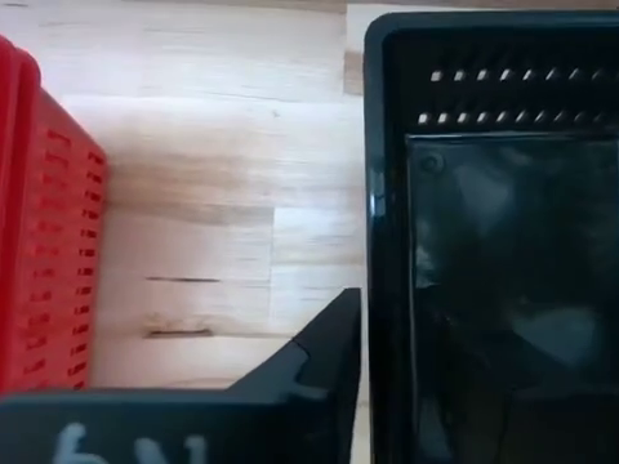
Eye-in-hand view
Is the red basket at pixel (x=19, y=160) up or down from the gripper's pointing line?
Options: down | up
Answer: up
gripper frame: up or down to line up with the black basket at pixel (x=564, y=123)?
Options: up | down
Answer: up
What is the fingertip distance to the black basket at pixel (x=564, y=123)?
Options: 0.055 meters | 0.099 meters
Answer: 0.099 meters
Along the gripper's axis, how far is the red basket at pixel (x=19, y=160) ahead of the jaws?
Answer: 0.014 meters
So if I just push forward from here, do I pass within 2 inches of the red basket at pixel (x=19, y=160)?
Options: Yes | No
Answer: No
